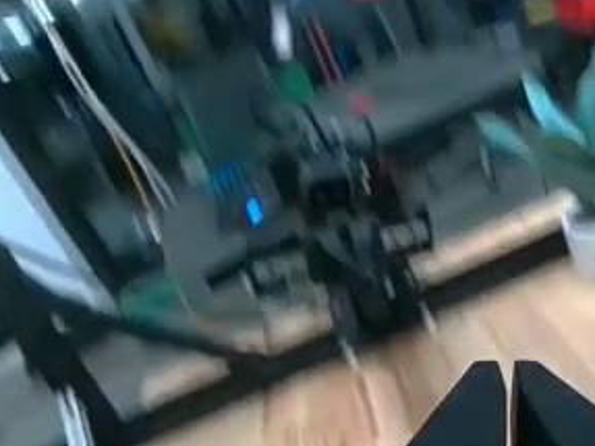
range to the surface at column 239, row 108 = 129.3 in.
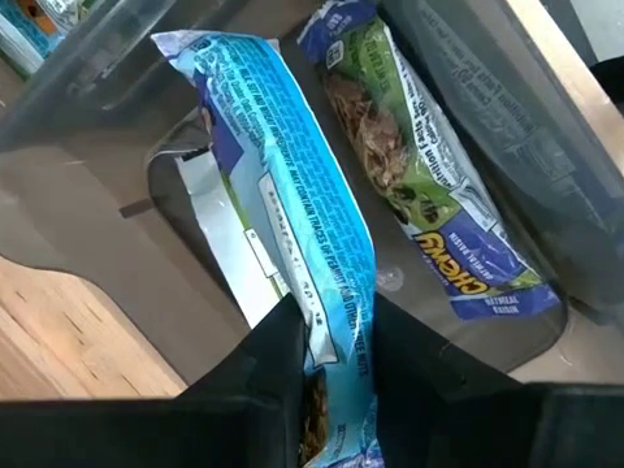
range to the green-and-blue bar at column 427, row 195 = 6.2 in.
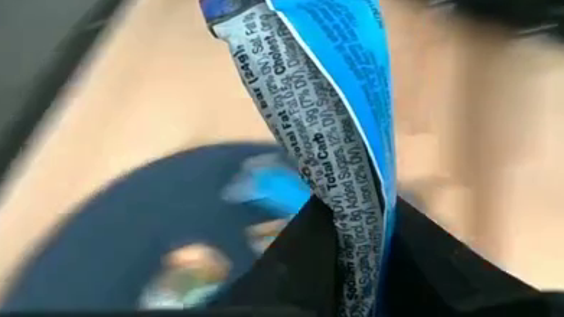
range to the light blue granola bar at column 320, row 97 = 3.3 in.
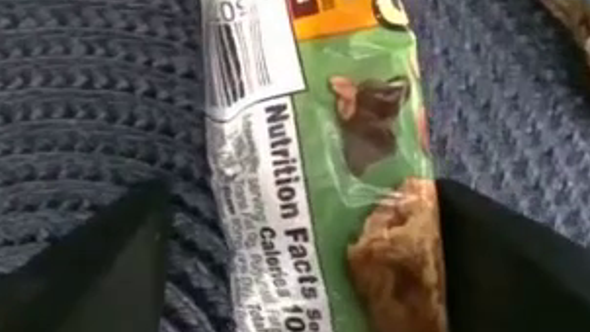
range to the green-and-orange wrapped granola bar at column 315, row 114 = 3.1 in.
